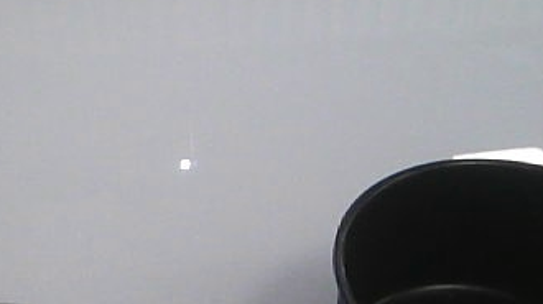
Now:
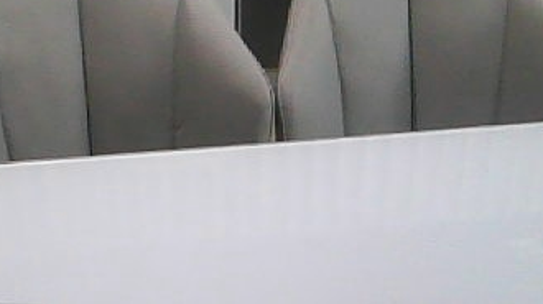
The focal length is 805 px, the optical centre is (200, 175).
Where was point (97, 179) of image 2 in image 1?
out of view
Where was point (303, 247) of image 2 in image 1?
[299, 71]
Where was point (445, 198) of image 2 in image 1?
[452, 17]
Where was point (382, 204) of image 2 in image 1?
[385, 24]
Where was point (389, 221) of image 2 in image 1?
[391, 42]
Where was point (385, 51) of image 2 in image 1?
out of view
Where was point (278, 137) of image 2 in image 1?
out of view
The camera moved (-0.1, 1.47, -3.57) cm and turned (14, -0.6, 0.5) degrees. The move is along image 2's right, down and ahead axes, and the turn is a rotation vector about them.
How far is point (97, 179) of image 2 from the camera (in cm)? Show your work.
Same point in image 1: out of view, so can't triangulate
Depth ≈ 84.7 cm
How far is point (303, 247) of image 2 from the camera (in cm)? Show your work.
Same point in image 1: (299, 71)
Lens distortion: small
Without the rotation = (299, 71) rotated by (-14, 0.6, -0.5) degrees = (307, 268)
Shift in y = 268 − 247 = 21 px
Pixels from centre = 268 − 175 = 93 px
Depth = (focal length × move down − pixels from centre × move ahead) / shift = (805 × 1.47 − 93 × (-3.57)) / 21 = (1183.35 − (-332.01)) / 21 = 1515.36 / 21 = 72.2 cm
